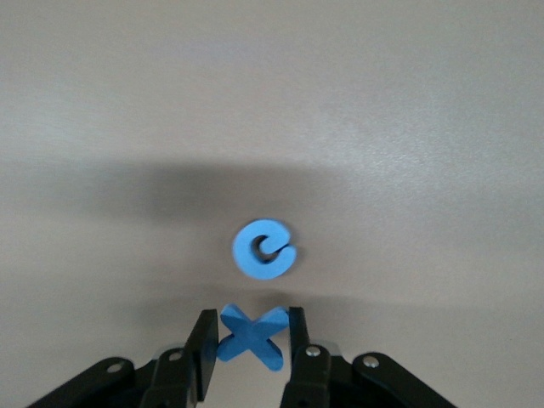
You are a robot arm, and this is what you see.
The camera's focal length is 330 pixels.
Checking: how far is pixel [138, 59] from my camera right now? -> 17.4 cm.
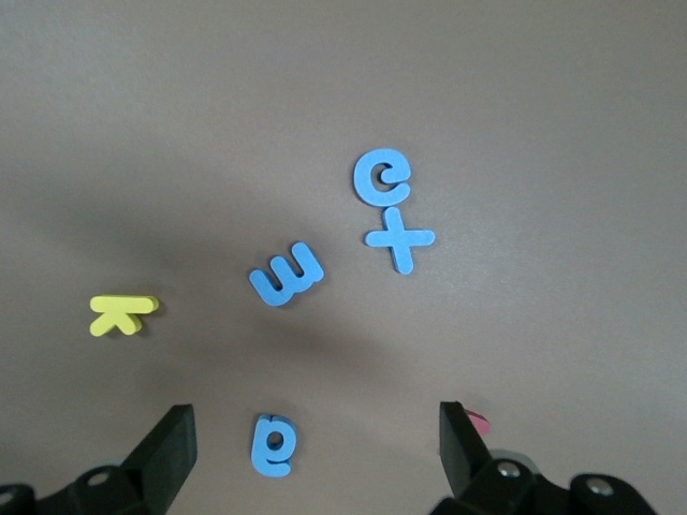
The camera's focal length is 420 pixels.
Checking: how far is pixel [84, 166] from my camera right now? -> 22.4 cm.
